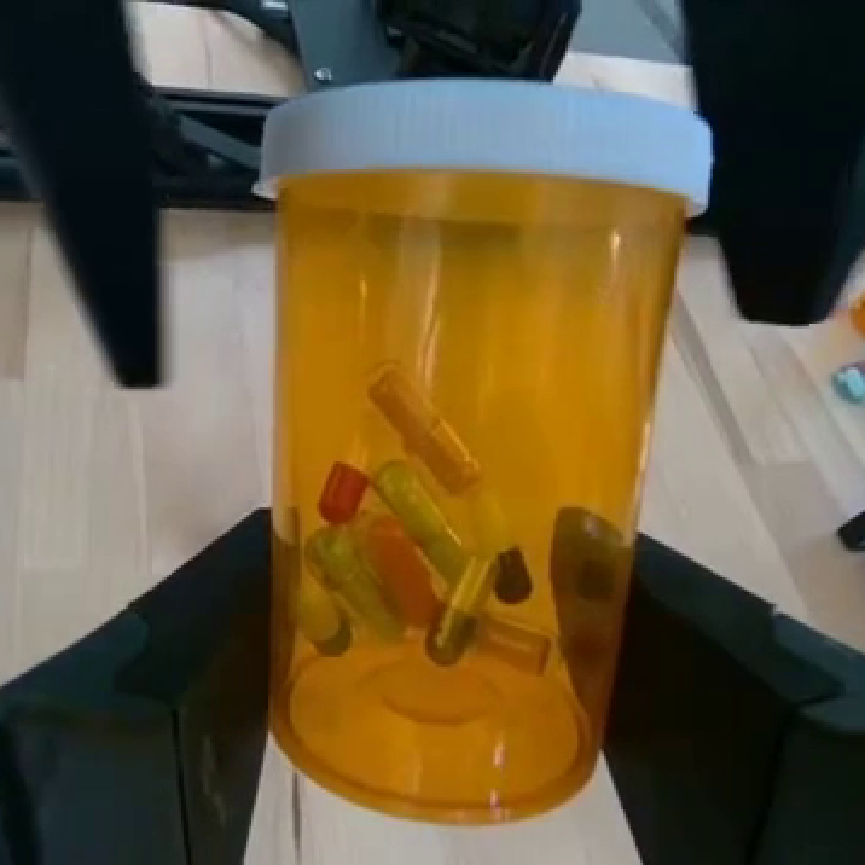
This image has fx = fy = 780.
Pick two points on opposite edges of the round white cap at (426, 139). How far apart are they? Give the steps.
True size ≈ 4.1 cm
Endpoints: (263, 134), (710, 149)
Size in pixels = √((710 - 263)² + (149 - 134)²) = 447 px
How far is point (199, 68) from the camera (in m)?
0.476
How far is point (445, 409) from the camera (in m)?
0.071
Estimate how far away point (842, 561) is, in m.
0.364
